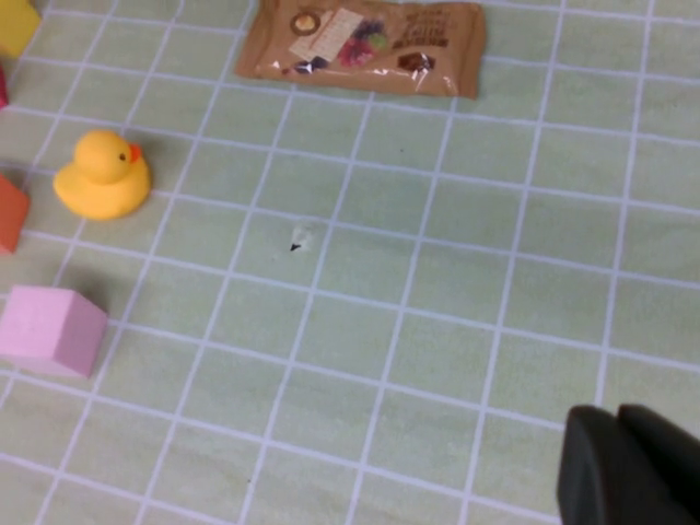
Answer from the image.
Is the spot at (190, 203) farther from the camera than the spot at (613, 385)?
Yes

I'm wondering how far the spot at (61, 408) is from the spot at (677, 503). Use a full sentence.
Going straight from the spot at (677, 503) to the spot at (61, 408) covers 320 millimetres.

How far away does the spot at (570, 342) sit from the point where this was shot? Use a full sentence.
From the lens, the spot at (570, 342) is about 313 millimetres away.

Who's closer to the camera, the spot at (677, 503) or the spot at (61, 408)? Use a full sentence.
Between the spot at (677, 503) and the spot at (61, 408), the one more in the foreground is the spot at (677, 503).

